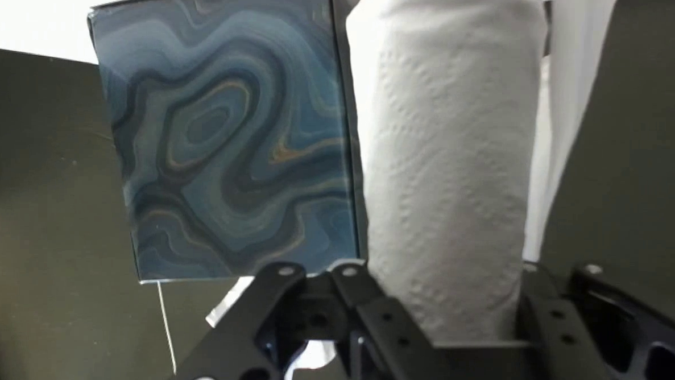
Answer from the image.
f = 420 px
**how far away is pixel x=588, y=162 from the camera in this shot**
~0.291 metres

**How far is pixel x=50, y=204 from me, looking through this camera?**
~0.376 metres

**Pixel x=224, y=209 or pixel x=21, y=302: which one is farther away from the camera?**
Pixel x=21, y=302

